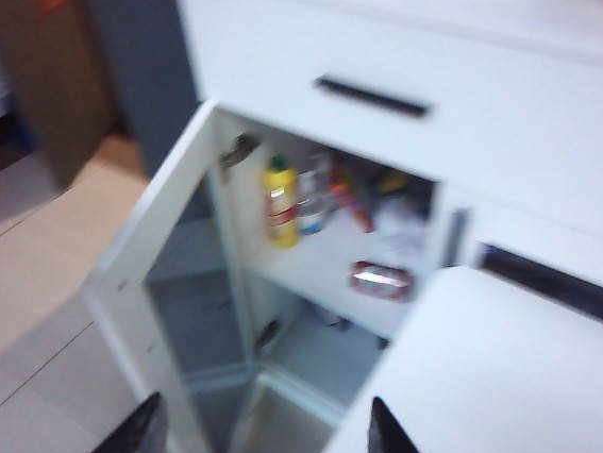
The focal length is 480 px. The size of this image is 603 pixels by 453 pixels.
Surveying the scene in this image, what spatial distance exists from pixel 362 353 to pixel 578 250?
84.9cm

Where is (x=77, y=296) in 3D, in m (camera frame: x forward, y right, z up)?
(1.581, -0.720, -0.223)

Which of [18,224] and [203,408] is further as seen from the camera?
[18,224]

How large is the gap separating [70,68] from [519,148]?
193.2cm

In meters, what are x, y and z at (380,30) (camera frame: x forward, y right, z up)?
(0.525, 0.086, 0.215)

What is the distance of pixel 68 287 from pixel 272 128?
41.39 inches

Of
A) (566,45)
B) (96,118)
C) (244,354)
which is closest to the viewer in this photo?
(566,45)

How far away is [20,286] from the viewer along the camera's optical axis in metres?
1.61

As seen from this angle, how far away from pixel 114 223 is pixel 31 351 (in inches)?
21.23

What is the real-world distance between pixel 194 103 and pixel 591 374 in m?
1.26

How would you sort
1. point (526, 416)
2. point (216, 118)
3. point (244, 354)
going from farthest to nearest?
point (244, 354) → point (216, 118) → point (526, 416)

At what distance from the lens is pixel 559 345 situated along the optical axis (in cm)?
55.7

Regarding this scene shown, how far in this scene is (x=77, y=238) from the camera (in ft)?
5.79

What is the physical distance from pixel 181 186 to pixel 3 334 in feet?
3.79

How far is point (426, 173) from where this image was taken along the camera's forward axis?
60.8cm

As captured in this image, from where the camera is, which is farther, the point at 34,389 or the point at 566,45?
the point at 34,389

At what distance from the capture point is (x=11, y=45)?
5.559 feet

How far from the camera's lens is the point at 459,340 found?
56.6 cm

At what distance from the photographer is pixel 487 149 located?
53.8cm

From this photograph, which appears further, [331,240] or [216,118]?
[331,240]

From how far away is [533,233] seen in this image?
0.57 metres

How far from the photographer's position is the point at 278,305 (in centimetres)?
126.4

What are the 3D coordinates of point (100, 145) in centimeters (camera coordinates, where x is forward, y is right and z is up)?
(219.0, -90.1, 36.5)
